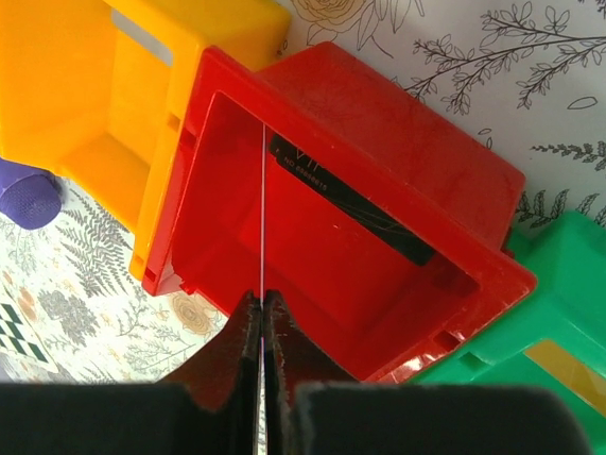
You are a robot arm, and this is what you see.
Of the spot at pixel x=484, y=38 and the spot at pixel x=414, y=250, the lower depth value goes to the spot at pixel x=484, y=38.
The depth of the spot at pixel x=551, y=99 exceeds that of the spot at pixel x=420, y=421 by 14.2 centimetres.
The z-distance from the camera to the spot at pixel x=446, y=40 is 18.2 centimetres.
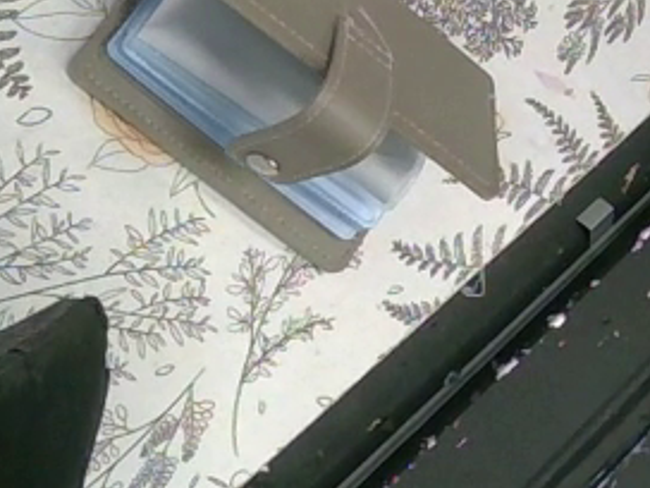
The z-distance from the camera to the spot at pixel x=84, y=89 is 30.3 centimetres.
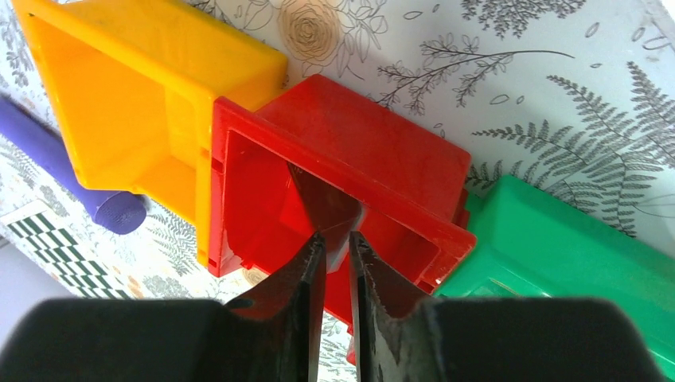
The z-distance from the camera to the spot at pixel x=170, y=119 is 28.4 centimetres.
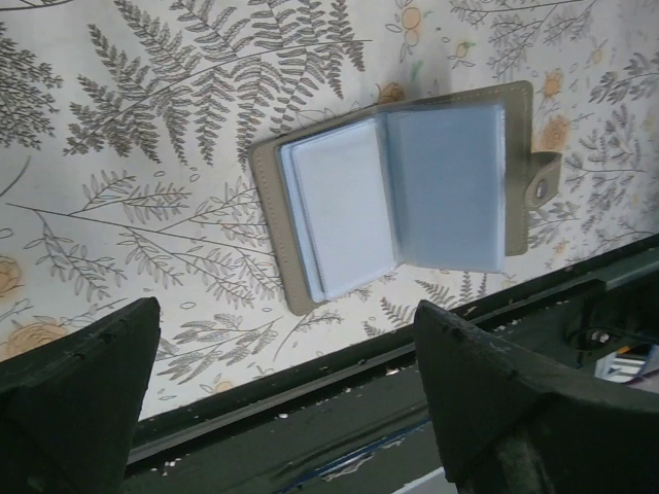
The z-distance from the camera to the spot at pixel x=546, y=348 is 41.8 centimetres.
